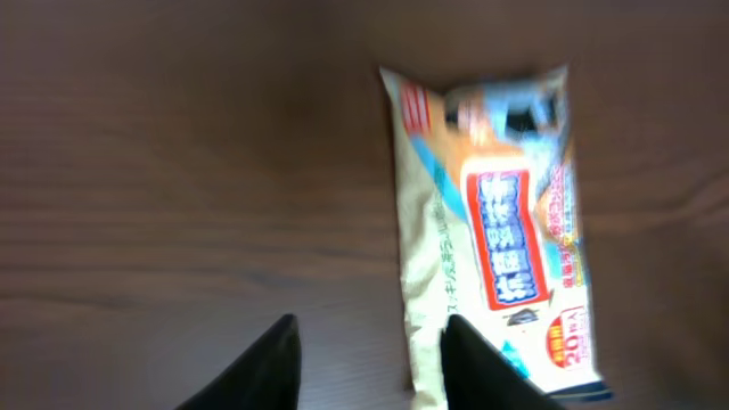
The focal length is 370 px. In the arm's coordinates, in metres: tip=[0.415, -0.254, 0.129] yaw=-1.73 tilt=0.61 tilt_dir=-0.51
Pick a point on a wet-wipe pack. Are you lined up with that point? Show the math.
Wet-wipe pack: pixel (494, 268)
Where the gripper would land if lowered vertically: (313, 283)
Error right in the image ≈ 0.099 m
Error up in the image ≈ 0.012 m
Image right, in the arm's axes = (cos(yaw), sin(yaw)) = (cos(-1.73), sin(-1.73)) = (-0.159, -0.987)
Image up, in the arm's axes = (-sin(yaw), cos(yaw)) = (0.987, -0.159)
Move = error right × image right + error up × image up = 0.099 × (-0.159, -0.987) + 0.012 × (0.987, -0.159) = (-0.004, -0.100) m
Target = tip + move = (0.415, -0.254) + (-0.004, -0.100) = (0.411, -0.354) m
Distance to move = √((-0.004)² + (-0.100)²) = 0.100 m
Lined up (within 0.02 m)? 0.100 ≥ 0.02, so no
